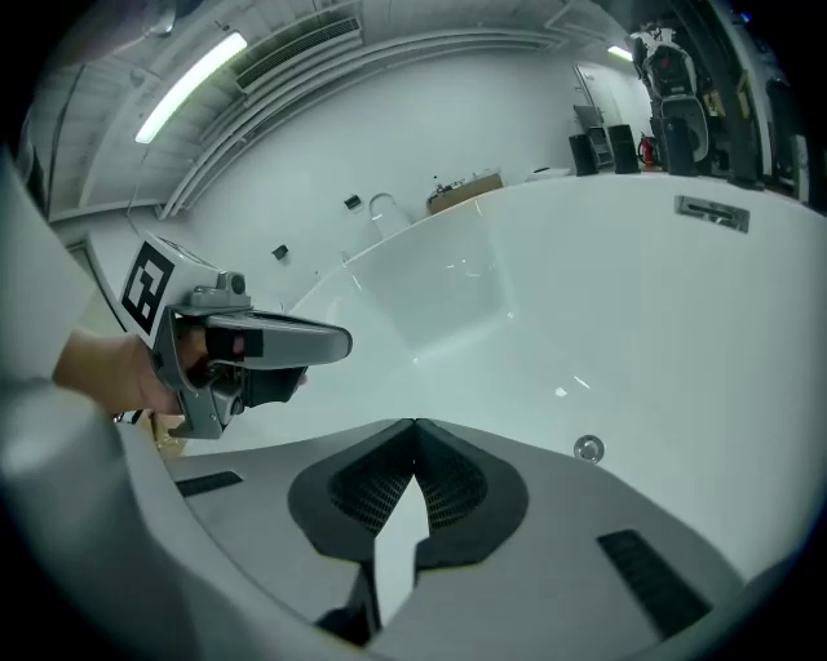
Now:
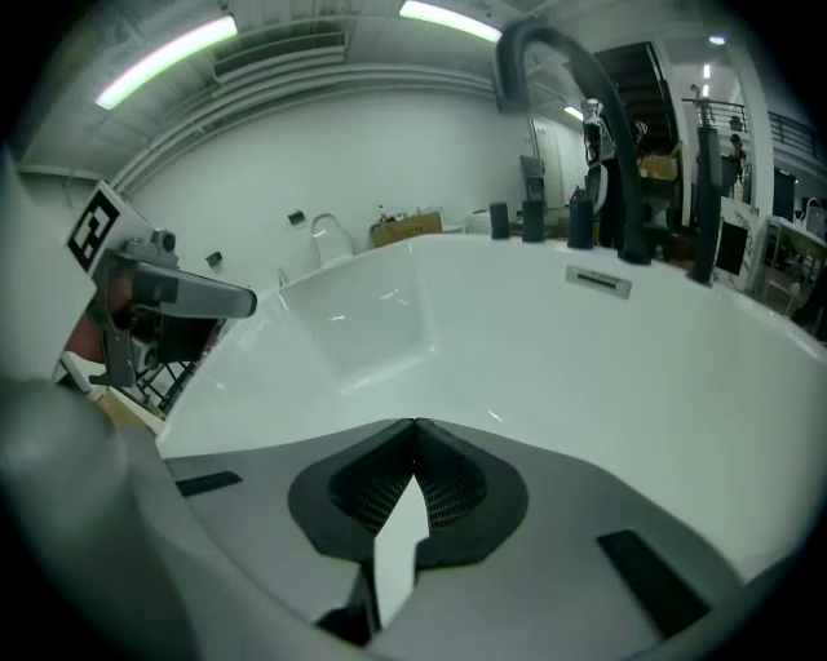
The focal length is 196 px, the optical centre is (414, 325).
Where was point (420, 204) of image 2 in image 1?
[475, 170]
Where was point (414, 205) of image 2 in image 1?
[469, 172]
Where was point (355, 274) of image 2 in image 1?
[422, 241]
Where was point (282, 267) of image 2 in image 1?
[345, 251]
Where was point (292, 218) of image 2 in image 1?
[349, 203]
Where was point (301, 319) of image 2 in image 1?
[371, 293]
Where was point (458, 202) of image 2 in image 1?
[515, 162]
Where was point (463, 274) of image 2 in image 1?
[545, 225]
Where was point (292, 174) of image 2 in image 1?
[340, 161]
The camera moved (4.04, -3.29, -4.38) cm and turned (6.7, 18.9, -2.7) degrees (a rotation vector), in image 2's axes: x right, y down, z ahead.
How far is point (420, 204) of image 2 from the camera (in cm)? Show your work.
In image 1: (475, 170)
Lens distortion: too large to triangulate
Depth ≈ 257.8 cm
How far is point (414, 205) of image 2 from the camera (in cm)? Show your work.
In image 1: (469, 172)
Lens distortion: too large to triangulate
Depth ≈ 255.5 cm
